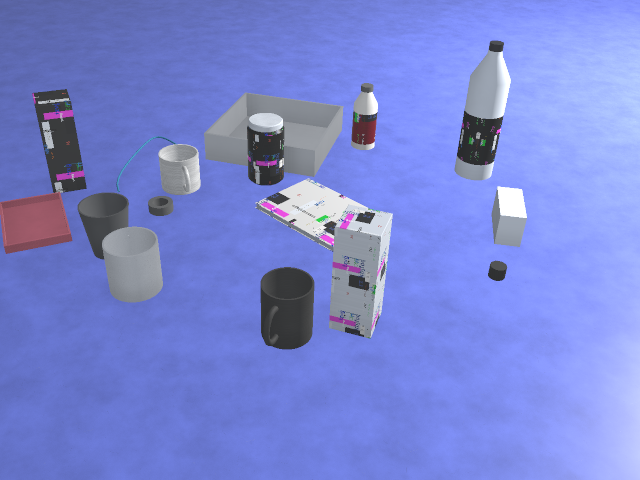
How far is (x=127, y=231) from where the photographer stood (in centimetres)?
116.5

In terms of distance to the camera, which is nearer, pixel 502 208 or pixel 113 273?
pixel 113 273

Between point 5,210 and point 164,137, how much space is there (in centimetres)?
44.7

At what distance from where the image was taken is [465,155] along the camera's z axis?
153.6cm

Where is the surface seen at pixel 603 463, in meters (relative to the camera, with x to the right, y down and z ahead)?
(0.384, 0.303, 0.900)

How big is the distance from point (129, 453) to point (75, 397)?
0.139m

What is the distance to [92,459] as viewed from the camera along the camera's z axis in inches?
34.45

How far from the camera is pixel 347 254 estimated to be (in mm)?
1014

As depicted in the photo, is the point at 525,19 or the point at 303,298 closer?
the point at 303,298

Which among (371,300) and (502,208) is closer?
(371,300)

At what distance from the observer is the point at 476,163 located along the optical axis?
5.029ft

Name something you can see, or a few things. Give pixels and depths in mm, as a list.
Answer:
- bin (297, 131): 1738 mm
- mug (133, 270): 1107 mm

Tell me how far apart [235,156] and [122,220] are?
16.78 inches

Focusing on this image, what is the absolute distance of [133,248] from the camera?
1.187m

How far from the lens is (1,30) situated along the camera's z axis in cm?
235.4

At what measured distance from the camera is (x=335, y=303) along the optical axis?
107.3cm

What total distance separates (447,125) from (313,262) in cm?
74.9

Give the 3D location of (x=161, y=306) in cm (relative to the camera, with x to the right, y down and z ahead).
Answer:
(-27.1, 11.4, 113.7)
